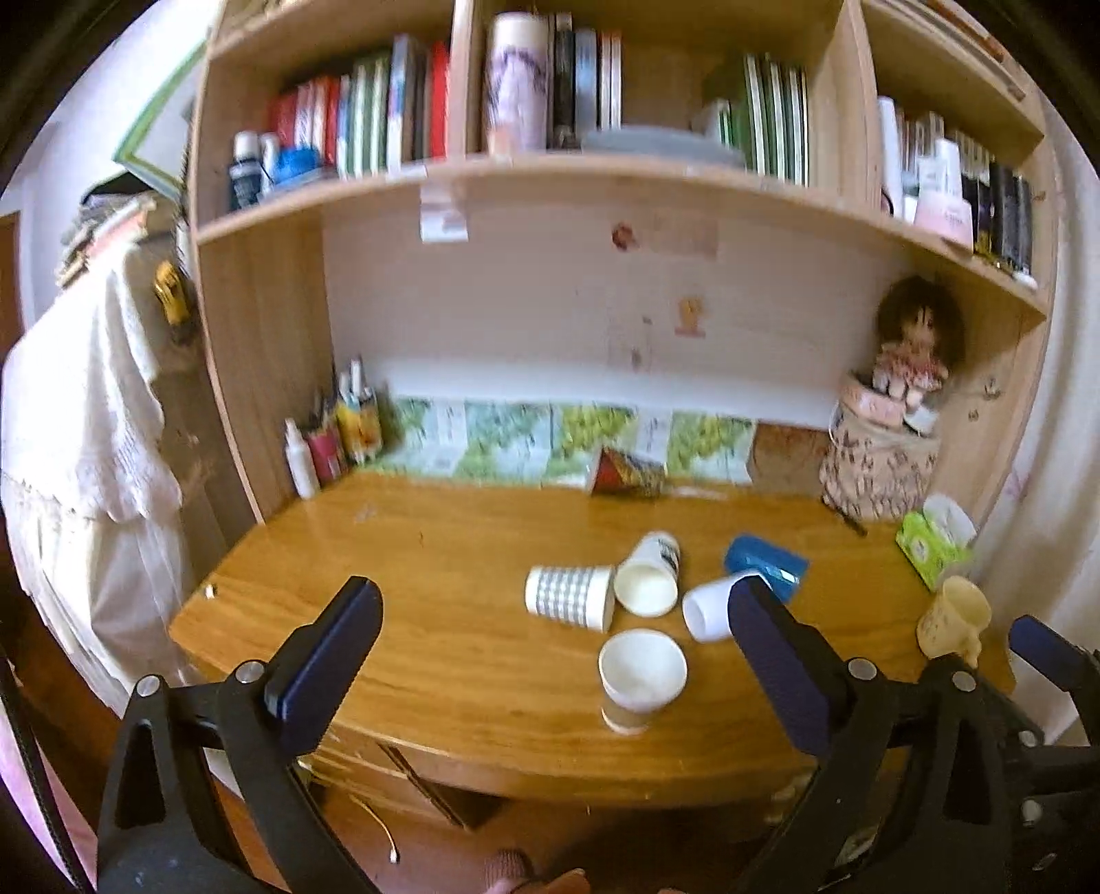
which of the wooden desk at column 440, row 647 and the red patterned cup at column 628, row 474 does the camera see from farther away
The red patterned cup
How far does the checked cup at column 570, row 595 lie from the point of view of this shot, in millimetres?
401 millimetres
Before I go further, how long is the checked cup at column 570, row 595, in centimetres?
9 centimetres
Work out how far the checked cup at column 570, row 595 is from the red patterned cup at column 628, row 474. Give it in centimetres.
25 centimetres
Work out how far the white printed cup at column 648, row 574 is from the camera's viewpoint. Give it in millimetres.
425 millimetres
